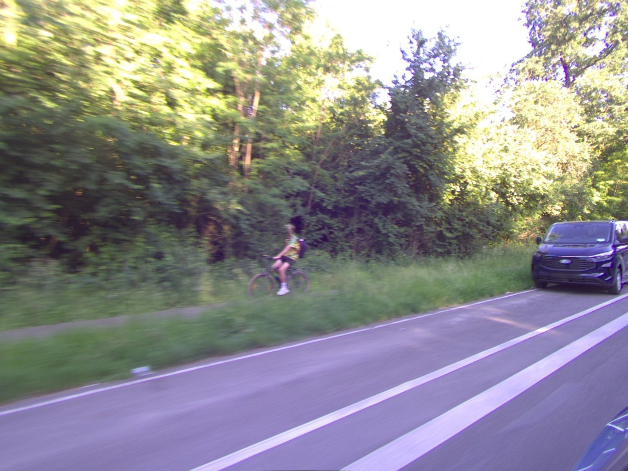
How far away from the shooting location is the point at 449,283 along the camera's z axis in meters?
9.56

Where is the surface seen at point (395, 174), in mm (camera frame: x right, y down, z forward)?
(2934, -2112, 14139)

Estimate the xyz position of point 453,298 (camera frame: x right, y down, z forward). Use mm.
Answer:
(3180, 1364, 8931)

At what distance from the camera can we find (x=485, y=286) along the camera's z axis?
10006 mm

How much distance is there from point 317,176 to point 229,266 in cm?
592

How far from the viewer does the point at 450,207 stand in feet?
62.3

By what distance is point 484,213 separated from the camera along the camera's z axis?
20.4 meters

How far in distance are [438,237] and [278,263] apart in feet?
36.0

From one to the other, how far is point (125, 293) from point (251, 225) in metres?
5.06

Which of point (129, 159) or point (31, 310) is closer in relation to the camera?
point (31, 310)

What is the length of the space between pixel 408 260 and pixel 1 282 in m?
13.0

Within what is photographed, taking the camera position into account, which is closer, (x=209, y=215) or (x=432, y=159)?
(x=209, y=215)

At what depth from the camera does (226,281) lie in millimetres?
10129

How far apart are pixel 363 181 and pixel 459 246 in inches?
301

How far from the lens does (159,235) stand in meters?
9.58

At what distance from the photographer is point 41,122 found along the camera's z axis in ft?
22.7

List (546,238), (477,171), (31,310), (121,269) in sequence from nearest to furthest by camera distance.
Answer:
(31,310) → (121,269) → (546,238) → (477,171)

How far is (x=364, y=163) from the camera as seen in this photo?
569 inches

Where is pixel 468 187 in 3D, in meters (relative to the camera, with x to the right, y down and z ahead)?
(6.84, -2.08, 17.43)

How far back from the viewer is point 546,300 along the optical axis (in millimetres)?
8940

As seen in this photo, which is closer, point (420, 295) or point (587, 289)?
point (420, 295)

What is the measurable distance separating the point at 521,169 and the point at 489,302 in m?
13.7

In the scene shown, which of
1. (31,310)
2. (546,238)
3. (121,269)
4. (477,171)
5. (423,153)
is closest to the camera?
(31,310)
